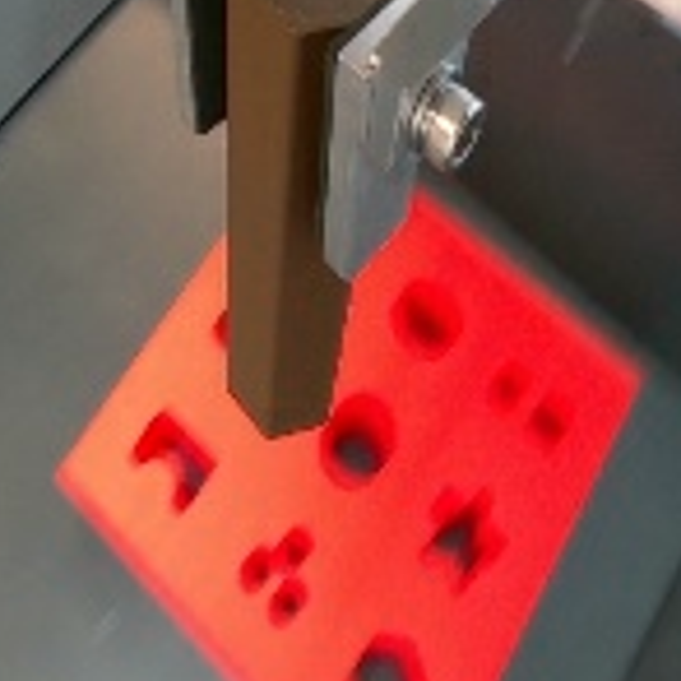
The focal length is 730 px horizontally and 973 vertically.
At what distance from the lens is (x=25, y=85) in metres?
0.517

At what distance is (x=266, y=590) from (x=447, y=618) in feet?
0.300

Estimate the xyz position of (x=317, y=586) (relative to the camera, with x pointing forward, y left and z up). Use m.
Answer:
(0.377, 0.013, -0.094)

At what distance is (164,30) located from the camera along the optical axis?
0.545 meters

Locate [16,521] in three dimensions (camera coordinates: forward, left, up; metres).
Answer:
(0.428, 0.199, -0.084)

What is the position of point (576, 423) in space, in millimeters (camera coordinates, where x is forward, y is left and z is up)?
(410, -126, -33)

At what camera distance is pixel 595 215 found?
0.453m

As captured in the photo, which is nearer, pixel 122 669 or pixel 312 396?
pixel 312 396

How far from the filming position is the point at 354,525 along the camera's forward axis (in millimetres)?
387

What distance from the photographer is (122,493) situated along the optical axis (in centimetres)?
38.6

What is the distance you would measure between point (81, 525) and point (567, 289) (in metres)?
0.331

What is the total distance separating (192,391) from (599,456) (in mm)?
223

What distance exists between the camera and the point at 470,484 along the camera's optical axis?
15.64 inches

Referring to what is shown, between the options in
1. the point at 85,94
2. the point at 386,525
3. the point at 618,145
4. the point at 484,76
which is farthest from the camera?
the point at 85,94

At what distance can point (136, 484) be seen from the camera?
0.388 metres

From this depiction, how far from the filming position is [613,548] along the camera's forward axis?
44.2cm

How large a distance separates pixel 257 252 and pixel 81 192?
0.389 metres

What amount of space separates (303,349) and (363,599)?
229 mm

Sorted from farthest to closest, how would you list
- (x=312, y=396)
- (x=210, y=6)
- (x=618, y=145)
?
1. (x=618, y=145)
2. (x=312, y=396)
3. (x=210, y=6)

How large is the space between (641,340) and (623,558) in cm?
10.3

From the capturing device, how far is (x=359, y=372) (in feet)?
1.355

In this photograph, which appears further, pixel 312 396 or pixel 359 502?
pixel 359 502
